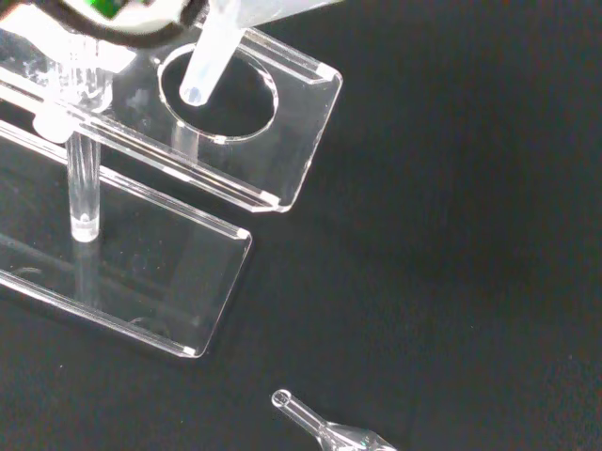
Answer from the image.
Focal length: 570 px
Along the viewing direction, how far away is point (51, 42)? about 20.3 cm
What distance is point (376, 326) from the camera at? about 41.0 cm
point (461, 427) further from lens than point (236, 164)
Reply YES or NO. YES
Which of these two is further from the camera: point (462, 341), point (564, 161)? point (564, 161)
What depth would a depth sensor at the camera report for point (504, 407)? about 41.4 cm
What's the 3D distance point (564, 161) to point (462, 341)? about 23.3 cm
